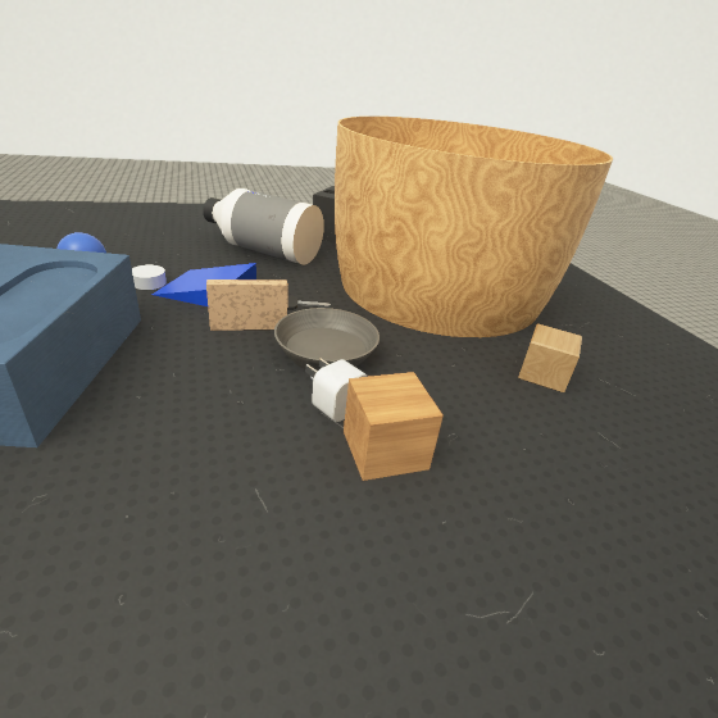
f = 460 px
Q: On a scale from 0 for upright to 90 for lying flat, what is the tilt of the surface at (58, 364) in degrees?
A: approx. 0°
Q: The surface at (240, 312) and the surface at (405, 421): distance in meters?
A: approx. 0.20 m
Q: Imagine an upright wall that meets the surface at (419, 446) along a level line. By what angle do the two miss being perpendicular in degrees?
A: approx. 90°
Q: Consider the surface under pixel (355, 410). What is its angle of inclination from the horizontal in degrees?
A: approx. 89°
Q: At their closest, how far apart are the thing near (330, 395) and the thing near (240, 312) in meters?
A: approx. 0.09 m
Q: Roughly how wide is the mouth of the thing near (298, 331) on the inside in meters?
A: approx. 0.08 m
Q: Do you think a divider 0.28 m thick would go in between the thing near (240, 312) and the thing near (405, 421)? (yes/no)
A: no
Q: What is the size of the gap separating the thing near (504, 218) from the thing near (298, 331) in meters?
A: approx. 0.04 m
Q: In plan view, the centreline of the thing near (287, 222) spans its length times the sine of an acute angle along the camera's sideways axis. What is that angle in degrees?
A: approx. 68°
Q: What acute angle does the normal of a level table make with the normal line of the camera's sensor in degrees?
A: approx. 57°
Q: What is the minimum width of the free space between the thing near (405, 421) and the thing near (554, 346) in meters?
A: approx. 0.12 m
